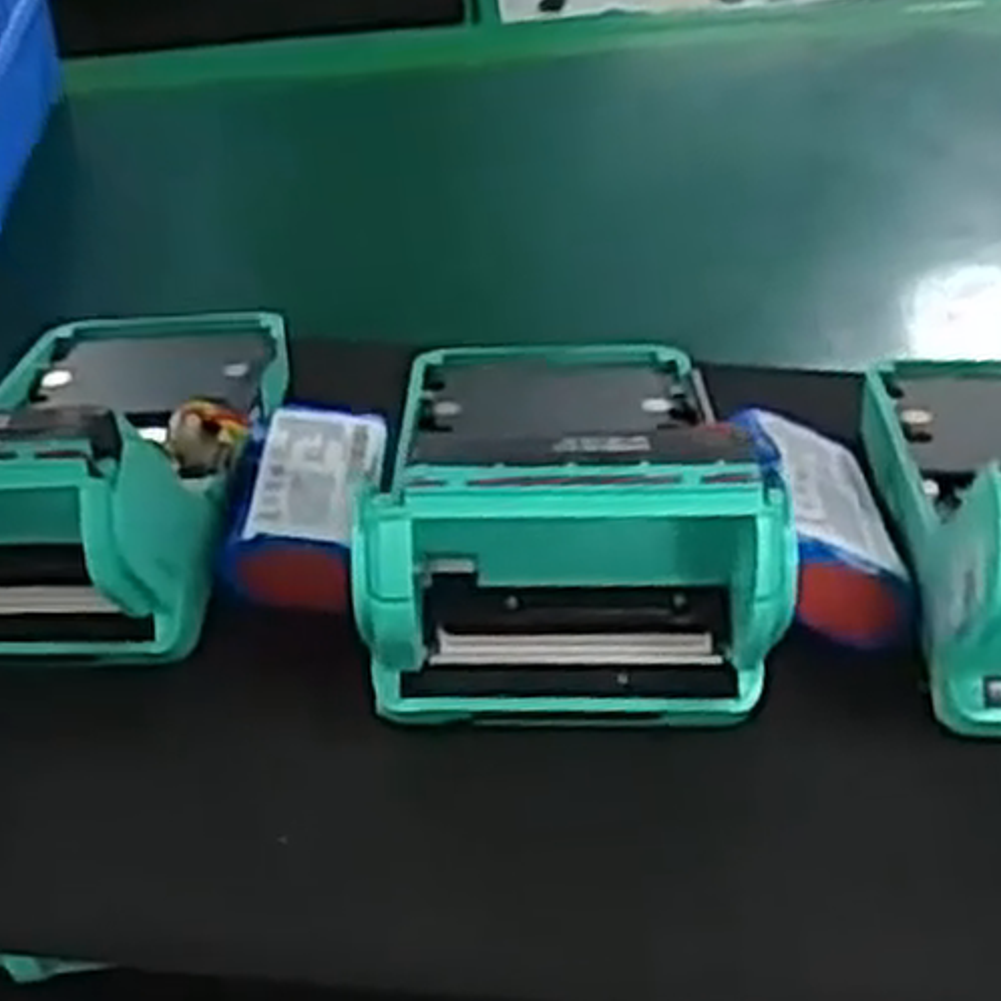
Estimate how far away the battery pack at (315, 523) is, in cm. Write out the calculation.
Edges: (327, 410), (278, 609)
True size ≈ 4.9 cm
Size in pixels = sqrt((327 - 278)^2 + (609 - 410)^2) = 205 px
Focal length ≈ 1580 px
Depth = focal length * true size / size in pixels = 1580 * 4.9 / 205 = 37.8 cm
